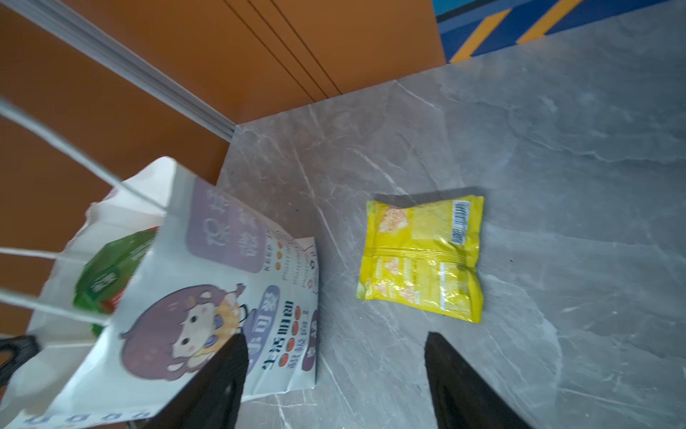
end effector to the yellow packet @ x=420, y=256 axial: 16.2 cm
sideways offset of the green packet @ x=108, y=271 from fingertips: 24.0 cm to the left
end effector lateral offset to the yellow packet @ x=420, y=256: 10.1 cm to the right
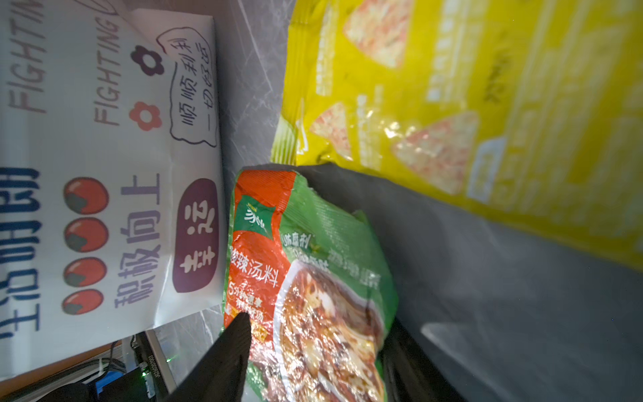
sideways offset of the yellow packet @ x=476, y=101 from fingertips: 3.6 cm to the right
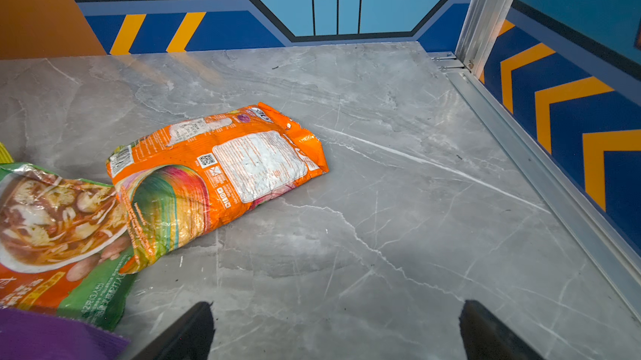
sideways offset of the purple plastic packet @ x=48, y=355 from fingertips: 14.2 cm to the left
